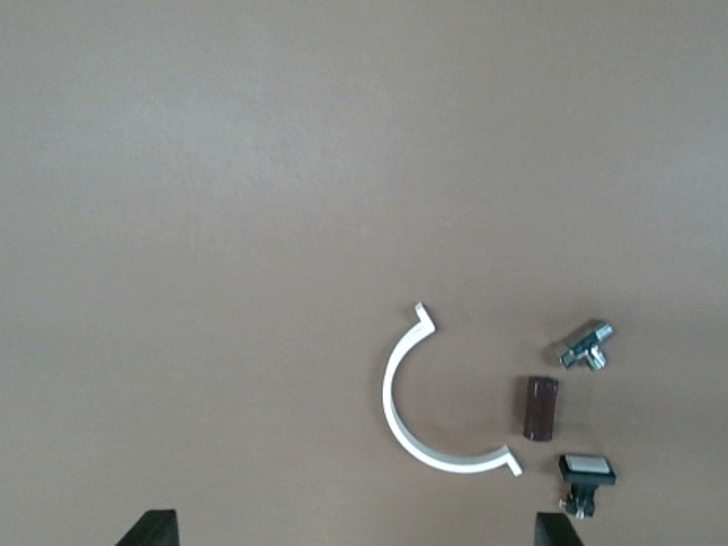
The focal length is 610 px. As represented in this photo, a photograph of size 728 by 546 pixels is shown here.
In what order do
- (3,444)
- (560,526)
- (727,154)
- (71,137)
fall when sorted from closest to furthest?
(560,526)
(727,154)
(71,137)
(3,444)

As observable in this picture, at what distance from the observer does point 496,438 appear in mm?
616

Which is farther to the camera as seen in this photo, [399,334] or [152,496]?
[152,496]

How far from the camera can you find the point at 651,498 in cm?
60.6

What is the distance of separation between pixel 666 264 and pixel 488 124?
22.1cm

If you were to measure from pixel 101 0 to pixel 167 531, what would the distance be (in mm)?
604

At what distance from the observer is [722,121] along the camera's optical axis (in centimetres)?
56.5

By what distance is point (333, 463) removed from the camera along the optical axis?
0.636 meters

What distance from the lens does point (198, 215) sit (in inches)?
24.56

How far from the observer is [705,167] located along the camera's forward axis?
1.874 feet

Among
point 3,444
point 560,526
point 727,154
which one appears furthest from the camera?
point 3,444

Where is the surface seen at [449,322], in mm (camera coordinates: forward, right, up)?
(609, 87, -50)

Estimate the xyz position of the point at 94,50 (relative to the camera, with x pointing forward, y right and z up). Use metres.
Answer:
(0.617, -0.260, 0.214)

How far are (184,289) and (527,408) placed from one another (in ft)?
1.211

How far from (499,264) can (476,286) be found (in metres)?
0.032

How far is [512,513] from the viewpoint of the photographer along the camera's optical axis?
622 mm

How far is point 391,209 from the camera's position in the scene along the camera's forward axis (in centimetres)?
60.4

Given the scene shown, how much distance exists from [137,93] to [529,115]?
381mm

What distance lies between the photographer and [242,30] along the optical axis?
1.973 feet

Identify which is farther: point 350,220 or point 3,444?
point 3,444

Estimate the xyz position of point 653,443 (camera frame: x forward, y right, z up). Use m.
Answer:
(0.601, 0.299, -0.176)

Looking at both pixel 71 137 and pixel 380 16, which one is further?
pixel 71 137

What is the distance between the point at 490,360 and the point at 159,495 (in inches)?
15.29
